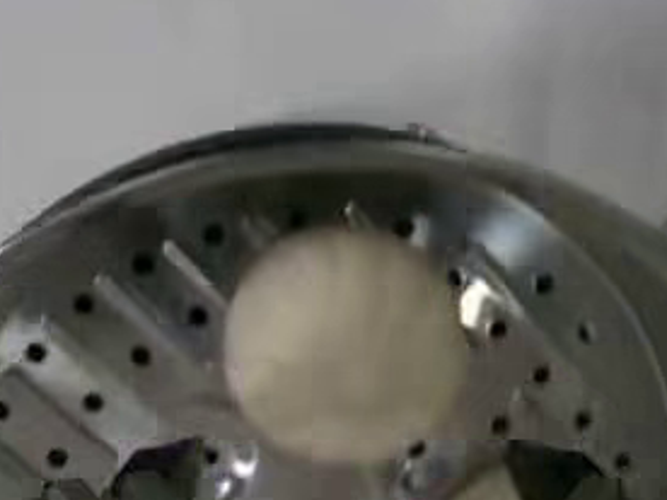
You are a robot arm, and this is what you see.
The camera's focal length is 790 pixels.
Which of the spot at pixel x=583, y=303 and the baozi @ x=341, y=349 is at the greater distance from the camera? The spot at pixel x=583, y=303.
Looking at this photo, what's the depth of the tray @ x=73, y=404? Roughly 25.7 cm from the viewpoint.
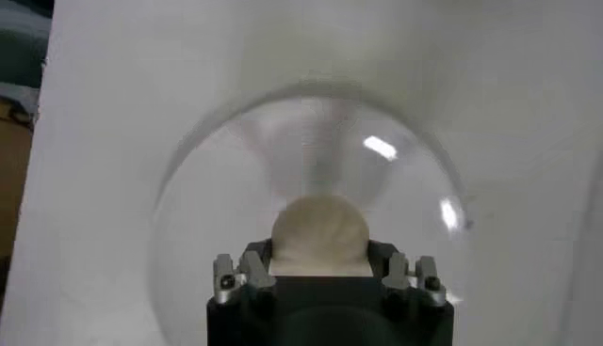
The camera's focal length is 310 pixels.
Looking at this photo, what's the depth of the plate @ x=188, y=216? Roughly 30.2 cm from the viewpoint.
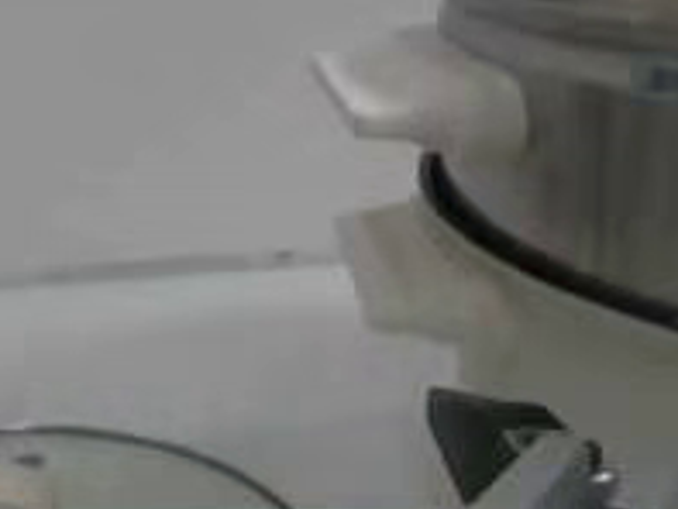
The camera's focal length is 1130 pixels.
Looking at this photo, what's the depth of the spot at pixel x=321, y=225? Roughly 70.0 cm from the viewpoint.
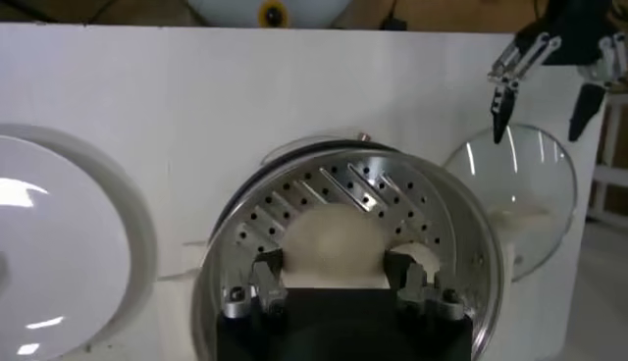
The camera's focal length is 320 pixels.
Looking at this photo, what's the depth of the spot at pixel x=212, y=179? Roughly 45.7 cm from the viewpoint.
